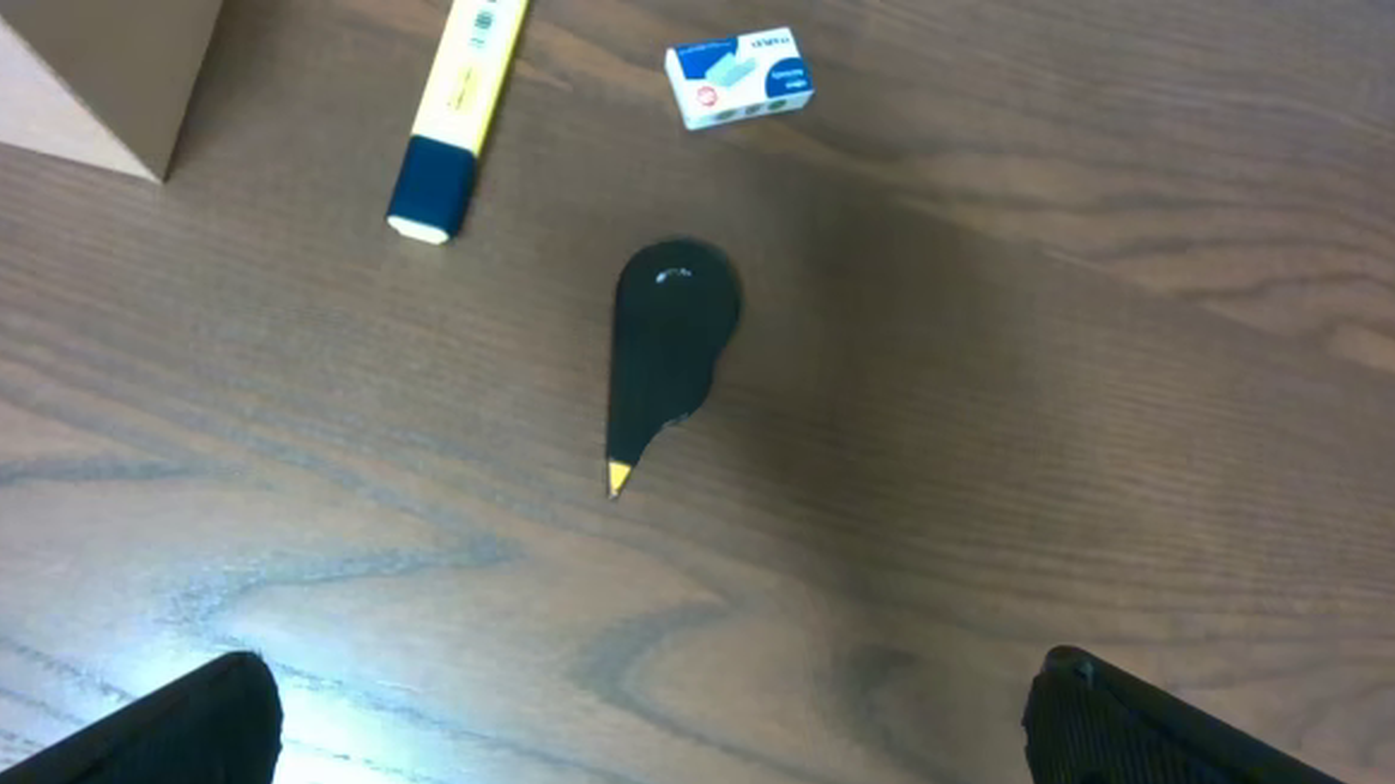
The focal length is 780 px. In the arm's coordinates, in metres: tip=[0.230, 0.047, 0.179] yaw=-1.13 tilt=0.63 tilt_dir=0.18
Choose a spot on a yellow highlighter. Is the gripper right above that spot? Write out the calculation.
Yellow highlighter: at (466, 82)
Going straight down, the gripper lands at: (545, 616)
Error right in the picture ≈ -0.036 m
Error up in the picture ≈ 0.193 m
Picture right, in the arm's axes = (cos(yaw), sin(yaw)) = (cos(-1.13), sin(-1.13)) = (0.427, -0.904)
Picture up, in the arm's axes = (-sin(yaw), cos(yaw)) = (0.904, 0.427)
Move = error right · picture right + error up · picture up = -0.036 · (0.427, -0.904) + 0.193 · (0.904, 0.427) = (0.159, 0.115) m
Target = tip + move = (0.230, 0.047) + (0.159, 0.115) = (0.389, 0.162) m
Length of the move = √(0.159² + 0.115²) = 0.196 m
Lined up (within 0.02 m)? 0.196 ≥ 0.02, so no
